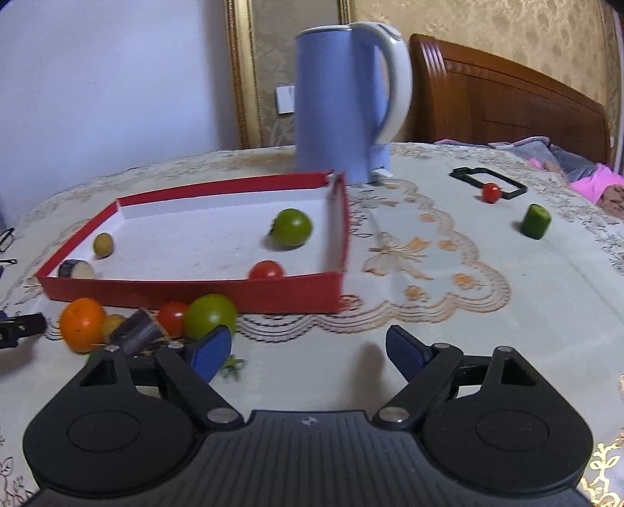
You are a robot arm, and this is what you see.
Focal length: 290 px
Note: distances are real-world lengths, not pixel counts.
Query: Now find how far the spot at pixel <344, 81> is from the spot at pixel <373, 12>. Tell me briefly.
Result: Looks like 0.761 m.
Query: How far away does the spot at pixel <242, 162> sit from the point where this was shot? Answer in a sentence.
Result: I'd say 0.535 m.
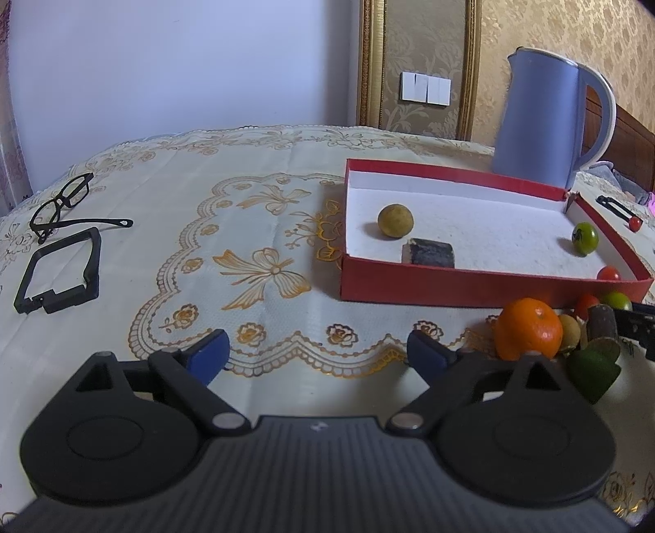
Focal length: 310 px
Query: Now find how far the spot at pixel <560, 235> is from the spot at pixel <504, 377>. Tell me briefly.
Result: Looks like 0.291 m.
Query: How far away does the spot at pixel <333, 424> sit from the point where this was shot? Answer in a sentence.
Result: I'd say 0.060 m.
